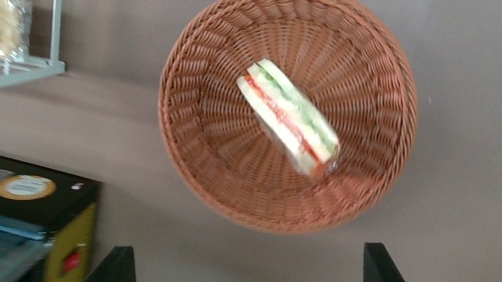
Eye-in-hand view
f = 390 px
For this image, determine the depth of the basket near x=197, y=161. Give it in mm.
484 mm.
For this image, determine the depth of the sandwich. Give it in mm.
404 mm.
Q: in the gripper frame, how should the end effector translate to align with the sandwich? Give it in mm.
Right by 30 mm / up by 1 mm.
